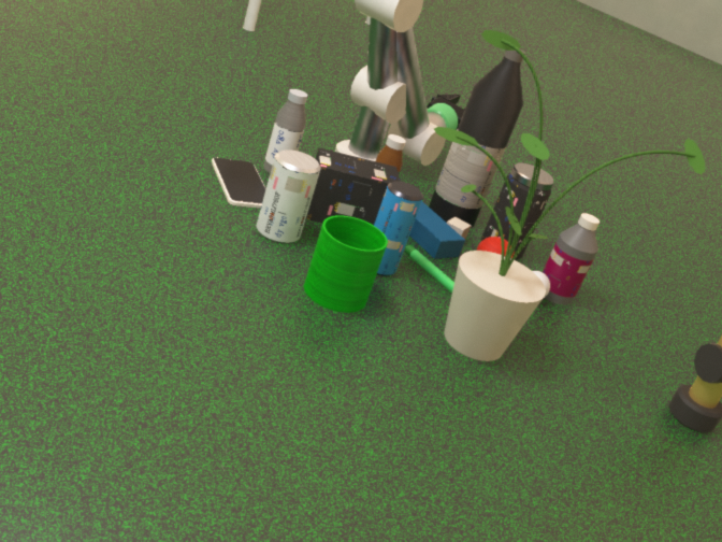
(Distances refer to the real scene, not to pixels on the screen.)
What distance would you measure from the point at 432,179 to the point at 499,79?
1.023 feet

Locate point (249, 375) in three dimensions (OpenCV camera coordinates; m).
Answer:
(-0.125, 0.118, 0.972)

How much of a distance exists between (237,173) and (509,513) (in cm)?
72.9

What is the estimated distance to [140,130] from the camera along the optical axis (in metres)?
1.436

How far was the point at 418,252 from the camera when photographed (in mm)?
1326

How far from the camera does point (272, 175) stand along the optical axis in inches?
47.82

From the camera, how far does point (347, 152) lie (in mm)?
1533

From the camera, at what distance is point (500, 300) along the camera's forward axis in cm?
107.4

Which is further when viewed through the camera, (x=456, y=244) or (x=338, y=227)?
(x=456, y=244)

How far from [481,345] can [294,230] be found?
32.2cm

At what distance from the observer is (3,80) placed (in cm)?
144.5

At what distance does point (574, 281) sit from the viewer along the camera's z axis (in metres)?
1.330

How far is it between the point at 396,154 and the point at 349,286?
35.7cm

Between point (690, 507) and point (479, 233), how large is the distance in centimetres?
62.6

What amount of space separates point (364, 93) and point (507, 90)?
254 mm

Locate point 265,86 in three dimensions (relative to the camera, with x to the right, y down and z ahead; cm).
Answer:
(-19.8, -38.4, 180.2)

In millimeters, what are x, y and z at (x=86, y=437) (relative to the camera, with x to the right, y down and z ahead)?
(-258, 156, 824)

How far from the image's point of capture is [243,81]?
5.868 ft

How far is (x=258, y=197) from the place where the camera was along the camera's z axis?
1338mm
